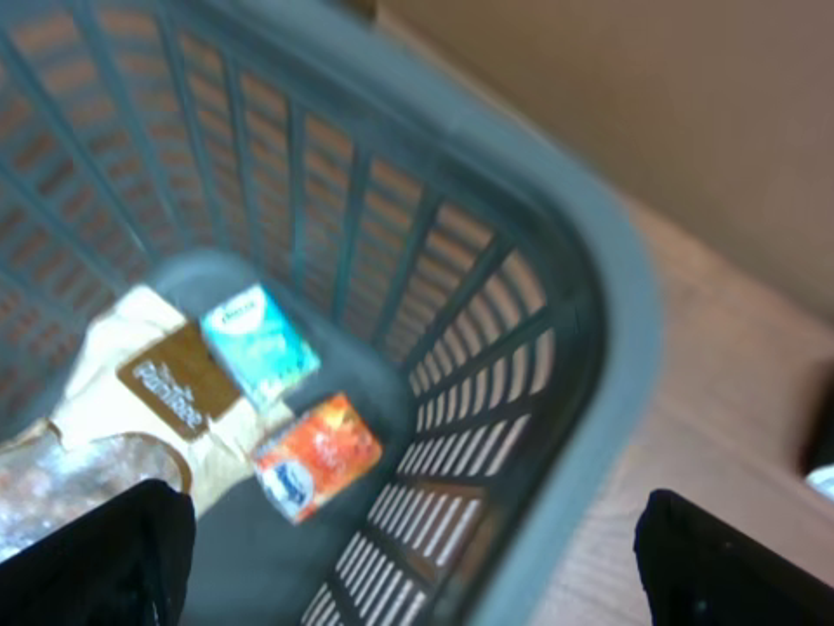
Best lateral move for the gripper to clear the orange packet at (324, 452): right.
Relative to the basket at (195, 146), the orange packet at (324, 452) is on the right in the image.
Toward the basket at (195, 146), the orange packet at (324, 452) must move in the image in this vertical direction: up.
